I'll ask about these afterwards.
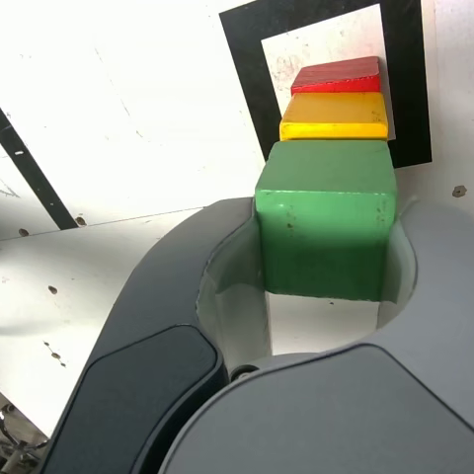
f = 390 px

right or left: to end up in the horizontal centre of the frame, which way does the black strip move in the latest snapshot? right
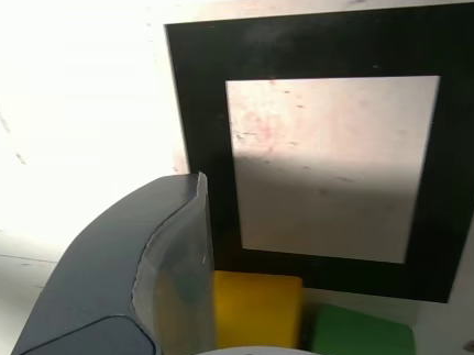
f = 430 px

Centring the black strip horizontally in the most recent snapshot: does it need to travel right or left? left
